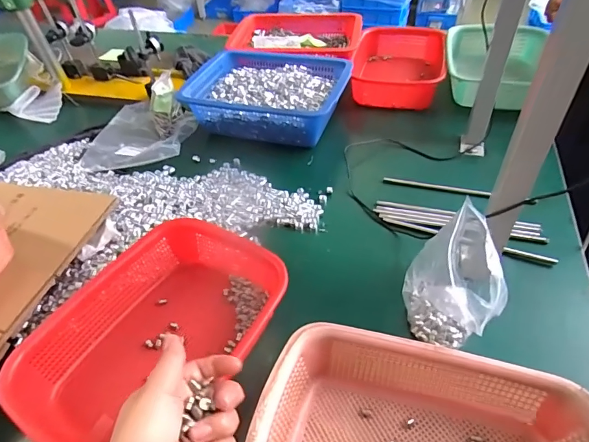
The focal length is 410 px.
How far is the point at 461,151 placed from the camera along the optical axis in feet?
2.560

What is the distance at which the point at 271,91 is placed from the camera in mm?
837

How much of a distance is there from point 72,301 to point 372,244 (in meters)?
0.403

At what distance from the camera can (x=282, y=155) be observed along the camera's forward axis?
79.8 centimetres

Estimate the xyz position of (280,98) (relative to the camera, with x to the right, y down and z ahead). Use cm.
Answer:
(-2.7, -24.5, 81.9)

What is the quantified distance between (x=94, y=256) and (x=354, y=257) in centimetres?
38.2

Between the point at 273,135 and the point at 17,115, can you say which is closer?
the point at 273,135

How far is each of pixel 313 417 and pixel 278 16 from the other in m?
1.057

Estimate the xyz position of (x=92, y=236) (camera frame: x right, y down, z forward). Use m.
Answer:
(-0.300, 0.024, 0.610)

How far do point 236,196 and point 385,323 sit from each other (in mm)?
325

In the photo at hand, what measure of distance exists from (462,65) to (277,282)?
2.846ft

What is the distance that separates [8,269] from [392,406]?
0.502 m

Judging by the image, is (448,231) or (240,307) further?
(240,307)

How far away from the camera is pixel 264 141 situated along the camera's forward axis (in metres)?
0.822

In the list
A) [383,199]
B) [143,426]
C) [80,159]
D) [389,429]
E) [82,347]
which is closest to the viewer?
[143,426]

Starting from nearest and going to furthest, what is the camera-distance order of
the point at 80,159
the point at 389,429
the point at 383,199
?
the point at 389,429
the point at 383,199
the point at 80,159

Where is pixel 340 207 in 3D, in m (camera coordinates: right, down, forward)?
(0.076, -0.022, 0.679)

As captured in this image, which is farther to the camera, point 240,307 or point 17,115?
point 17,115

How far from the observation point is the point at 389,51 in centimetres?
109.8

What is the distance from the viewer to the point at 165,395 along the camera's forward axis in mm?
300

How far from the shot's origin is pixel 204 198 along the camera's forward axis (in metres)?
0.688

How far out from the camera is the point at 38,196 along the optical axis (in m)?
0.674

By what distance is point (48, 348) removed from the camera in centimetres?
45.7
